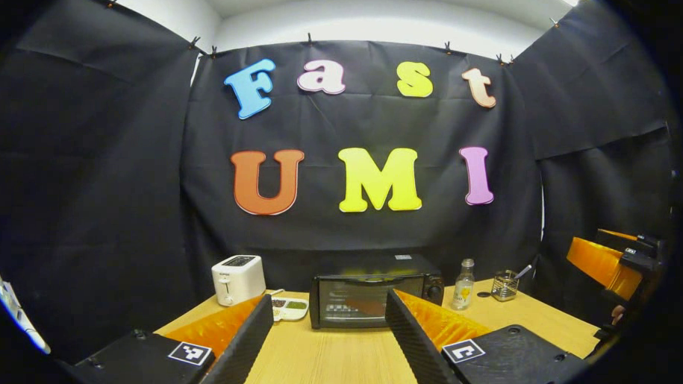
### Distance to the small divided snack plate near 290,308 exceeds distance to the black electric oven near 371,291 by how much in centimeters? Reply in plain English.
That's about 11.6 cm.

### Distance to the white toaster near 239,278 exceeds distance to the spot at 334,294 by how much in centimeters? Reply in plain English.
That's about 9.5 cm.

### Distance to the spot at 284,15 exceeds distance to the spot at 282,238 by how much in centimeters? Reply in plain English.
That's about 17.7 cm.

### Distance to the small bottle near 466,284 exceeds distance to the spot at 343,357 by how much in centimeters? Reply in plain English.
That's about 16.4 cm.

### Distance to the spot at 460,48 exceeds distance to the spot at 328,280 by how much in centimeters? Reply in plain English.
That's about 53.0 cm.

